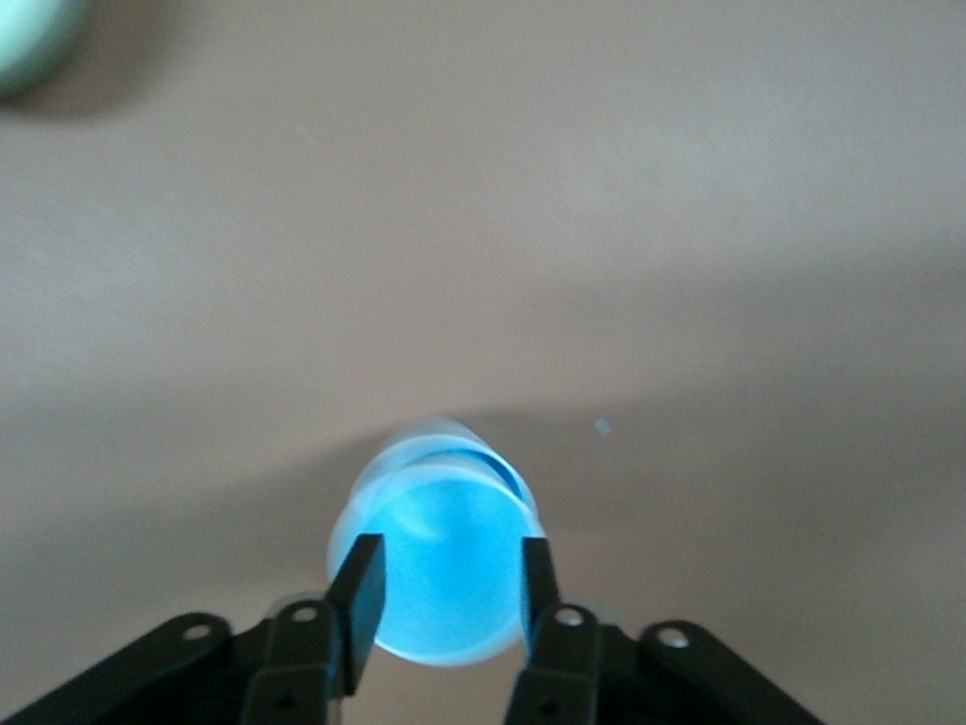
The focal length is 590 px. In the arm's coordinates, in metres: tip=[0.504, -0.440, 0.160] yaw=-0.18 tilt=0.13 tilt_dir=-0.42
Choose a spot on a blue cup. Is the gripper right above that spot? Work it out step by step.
Blue cup: at (436, 544)
Spot straight below the gripper: (436, 484)
Offset right in the picture ≈ -0.001 m
Offset up in the picture ≈ -0.025 m
Picture right, in the arm's axes = (cos(yaw), sin(yaw)) = (cos(-0.18), sin(-0.18)) = (0.984, -0.179)
Picture up, in the arm's axes = (-sin(yaw), cos(yaw)) = (0.179, 0.984)
Move = offset right × picture right + offset up × picture up = -0.001 × (0.984, -0.179) + (-0.025) × (0.179, 0.984) = (-0.005, -0.024) m
New position = tip + move = (0.504, -0.440) + (-0.005, -0.024) = (0.499, -0.464) m
Length of the move = √((-0.005)² + (-0.024)²) = 0.025 m
Lined up (within 0.02 m)? 0.025 ≥ 0.02, so no
